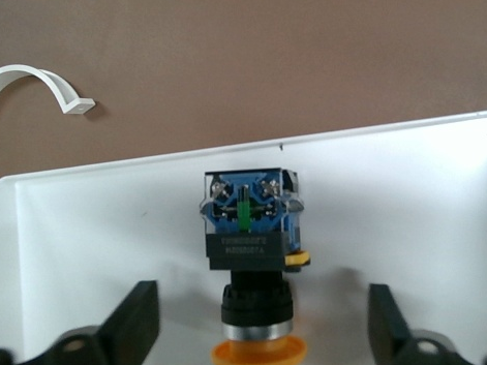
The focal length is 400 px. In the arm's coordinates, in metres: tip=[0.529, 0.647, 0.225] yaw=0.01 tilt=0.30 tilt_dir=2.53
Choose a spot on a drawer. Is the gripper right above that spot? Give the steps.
Drawer: at (455, 241)
Going straight down, the gripper lands at: (266, 295)
Offset right in the image ≈ 0.076 m
Offset up in the image ≈ 0.021 m
Image right, in the arm's axes = (cos(yaw), sin(yaw)) = (cos(0.01), sin(0.01)) = (1.000, 0.010)
Image up, in the arm's axes = (-sin(yaw), cos(yaw)) = (-0.010, 1.000)
Move = offset right · image right + offset up · image up = 0.076 · (1.000, 0.010) + 0.021 · (-0.010, 1.000) = (0.076, 0.022) m
Target = tip + move = (0.529, 0.647) + (0.076, 0.022) = (0.605, 0.669) m
Distance to move = √(0.076² + 0.022²) = 0.079 m
Lined up (within 0.02 m)? 0.079 ≥ 0.02, so no
